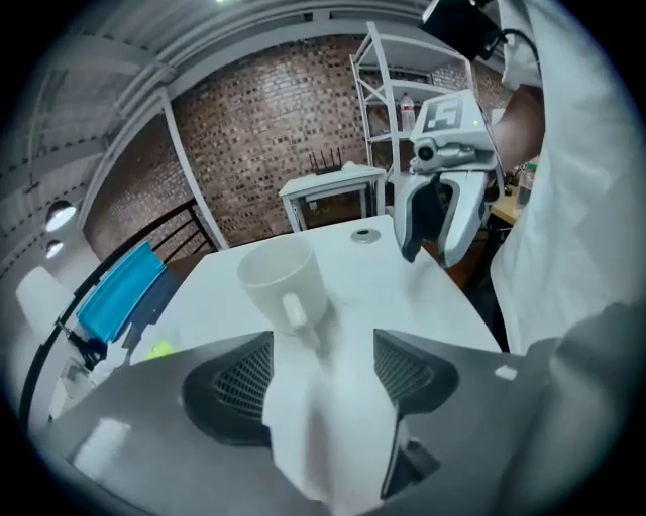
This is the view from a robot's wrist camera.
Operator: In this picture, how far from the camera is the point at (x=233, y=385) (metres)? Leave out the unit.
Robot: 0.048
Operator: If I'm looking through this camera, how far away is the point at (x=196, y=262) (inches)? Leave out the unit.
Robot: 17.4
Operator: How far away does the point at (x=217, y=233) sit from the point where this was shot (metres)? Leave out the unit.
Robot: 1.952
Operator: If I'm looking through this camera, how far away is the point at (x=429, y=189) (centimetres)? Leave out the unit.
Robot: 15.0
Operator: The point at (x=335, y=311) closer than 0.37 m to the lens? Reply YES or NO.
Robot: YES
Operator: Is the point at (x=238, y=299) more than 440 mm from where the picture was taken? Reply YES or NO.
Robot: NO
